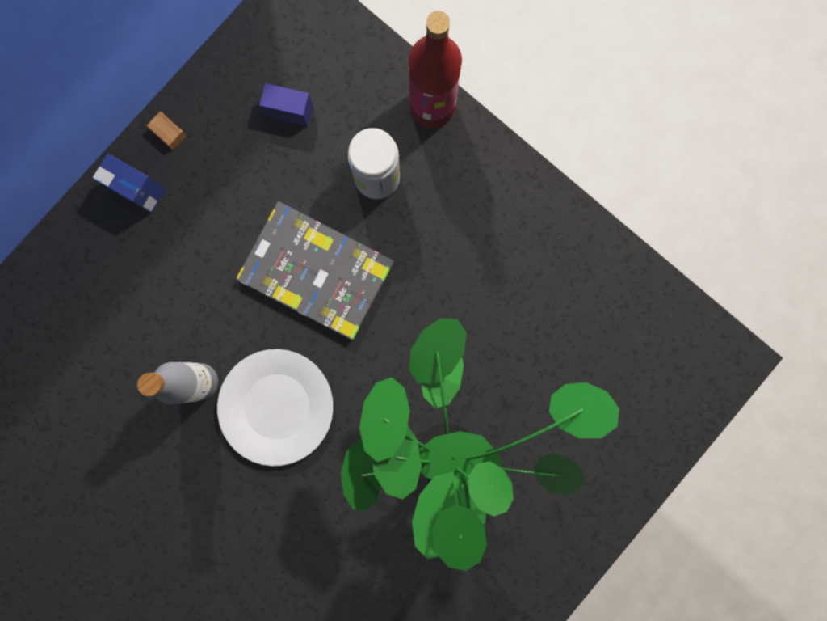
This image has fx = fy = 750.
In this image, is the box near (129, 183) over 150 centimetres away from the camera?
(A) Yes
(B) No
(B)
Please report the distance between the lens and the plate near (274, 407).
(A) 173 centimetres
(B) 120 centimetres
(B)
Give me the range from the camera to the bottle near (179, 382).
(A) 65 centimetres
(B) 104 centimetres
(B)
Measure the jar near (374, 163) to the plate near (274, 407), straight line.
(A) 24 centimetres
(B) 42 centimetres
(B)
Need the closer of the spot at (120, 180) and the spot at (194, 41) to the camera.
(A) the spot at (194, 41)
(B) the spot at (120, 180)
(B)
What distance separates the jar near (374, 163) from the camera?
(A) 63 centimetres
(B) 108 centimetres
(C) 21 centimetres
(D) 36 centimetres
(B)
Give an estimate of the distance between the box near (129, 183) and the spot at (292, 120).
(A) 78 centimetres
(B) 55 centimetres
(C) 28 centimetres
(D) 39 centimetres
(C)
